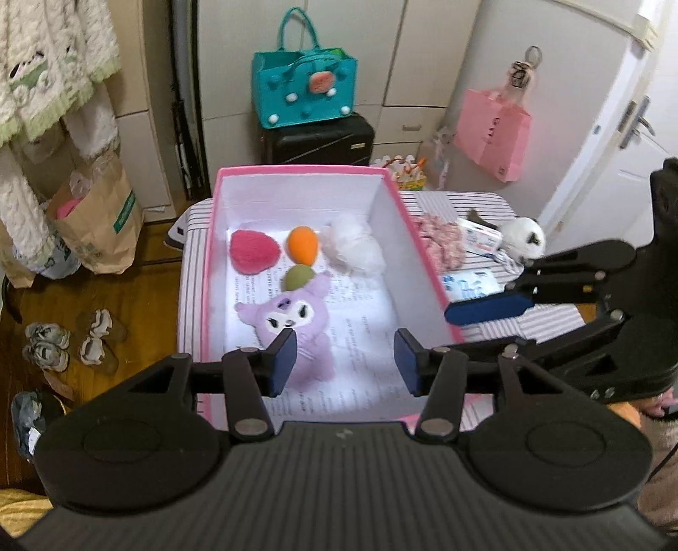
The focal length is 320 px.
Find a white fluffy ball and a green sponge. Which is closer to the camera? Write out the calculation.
White fluffy ball: pixel (356, 250), depth ≈ 37.2 cm
Green sponge: pixel (299, 278), depth ≈ 33.6 cm
Comparison: 33.6 < 37.2
Answer: green sponge
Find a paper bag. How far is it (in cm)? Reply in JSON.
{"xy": [98, 221], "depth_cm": 73.5}
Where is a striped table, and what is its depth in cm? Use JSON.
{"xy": [530, 322], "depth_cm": 40.1}
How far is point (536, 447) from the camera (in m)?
0.04
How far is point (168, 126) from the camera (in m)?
1.03
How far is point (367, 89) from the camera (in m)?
1.05
